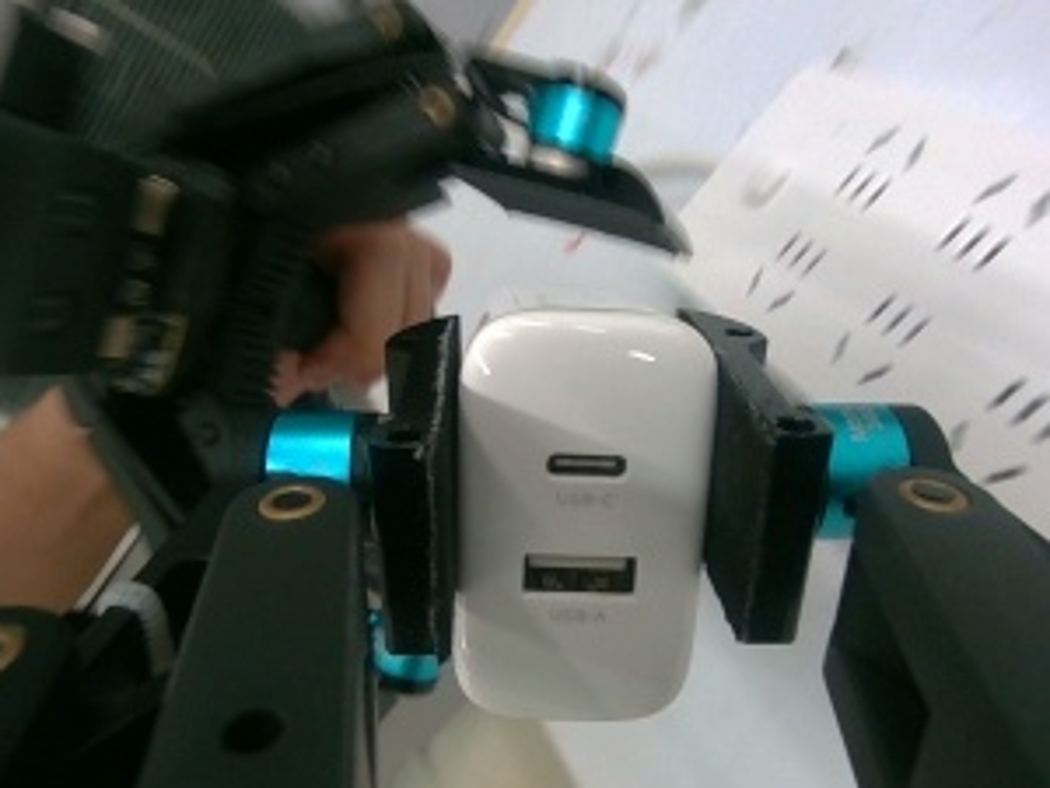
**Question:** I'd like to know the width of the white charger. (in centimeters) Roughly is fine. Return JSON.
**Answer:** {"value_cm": 3}

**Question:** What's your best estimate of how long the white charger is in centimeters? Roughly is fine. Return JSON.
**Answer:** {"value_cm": 5}

